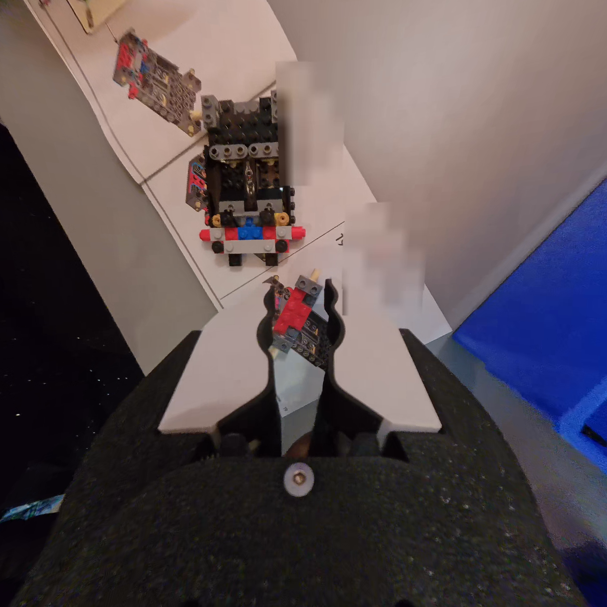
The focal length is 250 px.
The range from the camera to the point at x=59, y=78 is 17.4 centimeters.
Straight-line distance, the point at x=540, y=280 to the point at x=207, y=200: 19.4 centimeters.
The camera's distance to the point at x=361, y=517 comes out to 4.5 centimeters.
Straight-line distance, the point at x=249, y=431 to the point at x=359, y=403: 3.2 centimeters.
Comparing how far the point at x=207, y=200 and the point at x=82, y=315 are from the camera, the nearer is the point at x=207, y=200.
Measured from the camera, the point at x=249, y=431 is 7.2 centimeters away.
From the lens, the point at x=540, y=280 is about 12.4 centimeters away.
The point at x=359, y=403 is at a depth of 6.7 centimeters.
